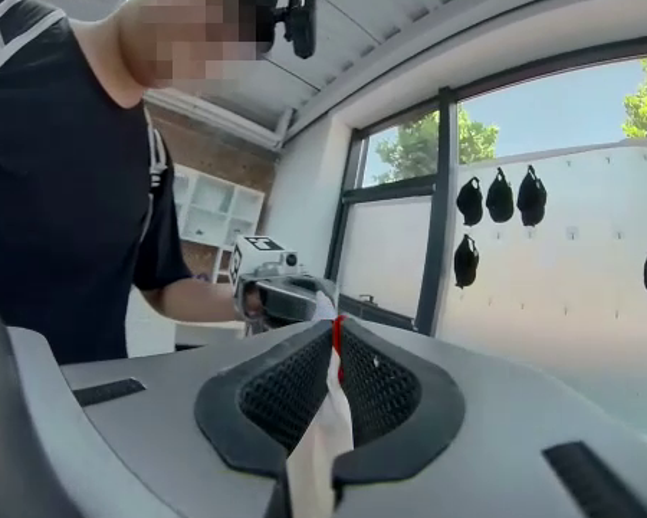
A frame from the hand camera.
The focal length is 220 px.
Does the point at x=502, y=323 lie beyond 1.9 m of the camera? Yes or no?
No.

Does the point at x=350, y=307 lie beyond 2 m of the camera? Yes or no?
No.

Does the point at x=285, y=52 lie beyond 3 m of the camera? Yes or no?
No.

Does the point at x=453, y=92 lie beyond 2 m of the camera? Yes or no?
No.

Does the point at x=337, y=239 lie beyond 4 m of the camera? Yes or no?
No.

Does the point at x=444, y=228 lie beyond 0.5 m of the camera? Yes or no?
Yes.

